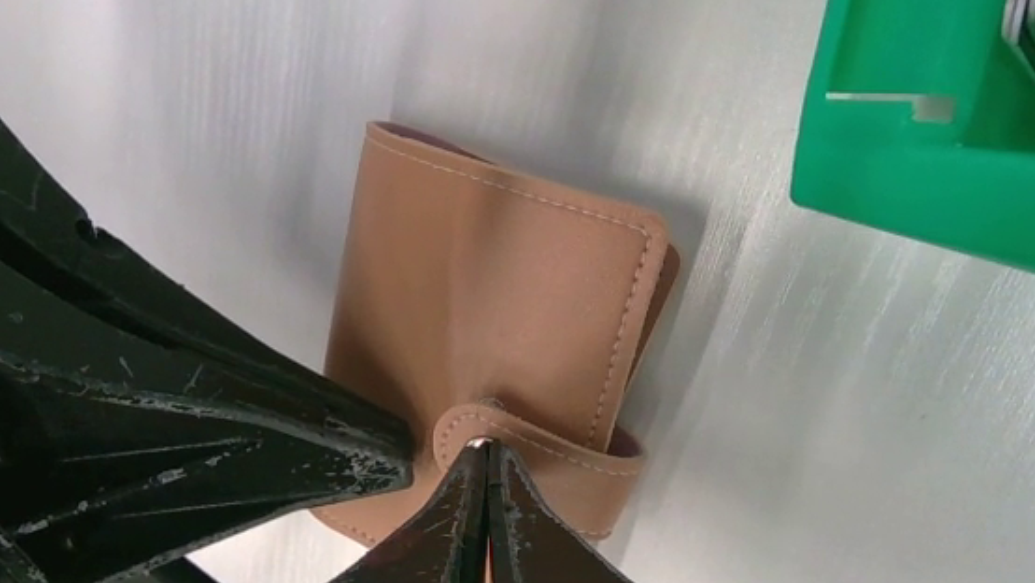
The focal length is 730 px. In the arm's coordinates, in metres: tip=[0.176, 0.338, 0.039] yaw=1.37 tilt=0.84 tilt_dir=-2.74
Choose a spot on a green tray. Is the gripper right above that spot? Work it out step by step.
Green tray: pixel (933, 141)
Where the gripper would land: (556, 424)
Offset right in the image ≈ 0.073 m
Offset up in the image ≈ 0.059 m
Image right, in the arm's axes = (cos(yaw), sin(yaw)) = (cos(1.37), sin(1.37)) = (0.199, 0.980)
Image up, in the arm's axes = (-sin(yaw), cos(yaw)) = (-0.980, 0.199)
Move = offset right · image right + offset up · image up = 0.073 · (0.199, 0.980) + 0.059 · (-0.980, 0.199) = (-0.043, 0.083) m
New position = tip + move = (0.176, 0.338) + (-0.043, 0.083) = (0.133, 0.421) m
Distance to move = √((-0.043)² + 0.083²) = 0.093 m
Lined up (within 0.02 m)? 0.093 ≥ 0.02, so no
